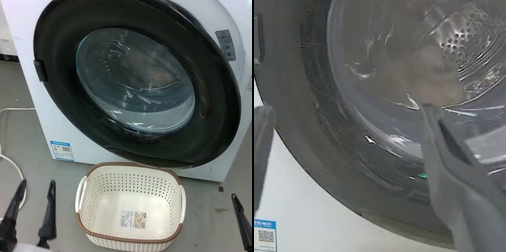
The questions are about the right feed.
Kindly provide the distance between the spot at pixel (505, 62) and the spot at pixel (498, 138). Measure in millimeters.
110 mm.

Can you tell how far the spot at pixel (481, 106) is from the camera, in millimeters?
547 mm.

Estimate the distance from the camera to the spot at pixel (422, 198). Measure in millimeters.
521 mm.

How far into the scene is the spot at pixel (381, 161), counting from the camera, in millimeters?
520 mm.

What distance is the spot at pixel (258, 60) from the camera at, in millimeters?
441 mm.

Is the spot at pixel (505, 62) farther from the camera than the spot at pixel (287, 20)? Reply YES or NO.
YES.

